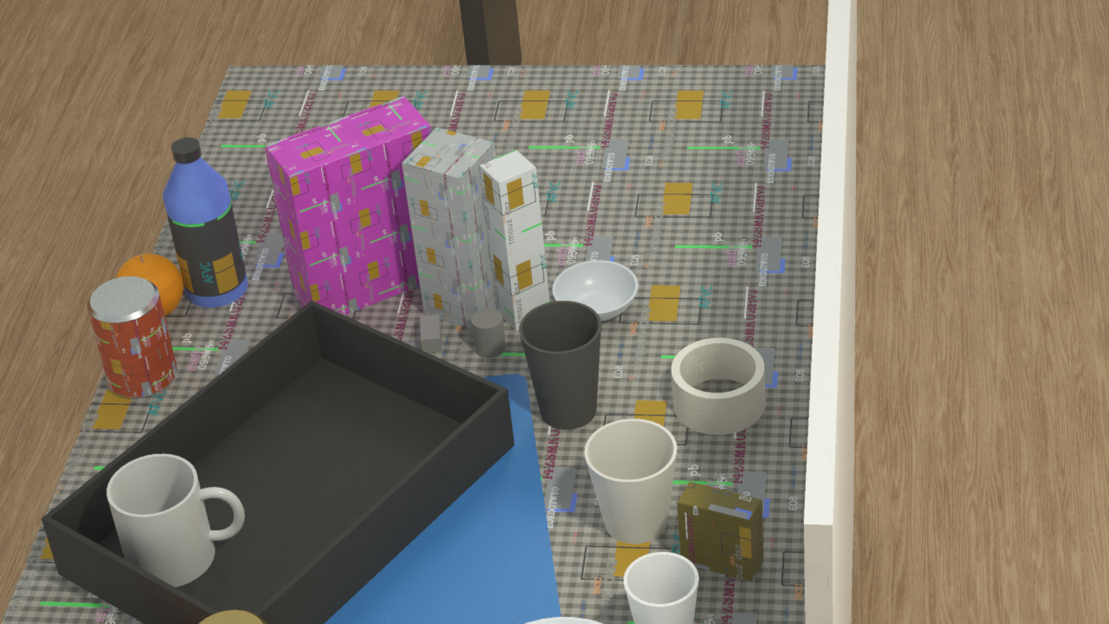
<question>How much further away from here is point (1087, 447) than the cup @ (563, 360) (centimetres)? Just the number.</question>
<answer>108</answer>
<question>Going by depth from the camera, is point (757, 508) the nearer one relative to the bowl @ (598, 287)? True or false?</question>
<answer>true</answer>
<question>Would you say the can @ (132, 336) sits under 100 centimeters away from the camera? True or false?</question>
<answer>false</answer>
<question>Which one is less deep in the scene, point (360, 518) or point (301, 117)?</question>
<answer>point (360, 518)</answer>
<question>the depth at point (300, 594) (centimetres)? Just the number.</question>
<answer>205</answer>
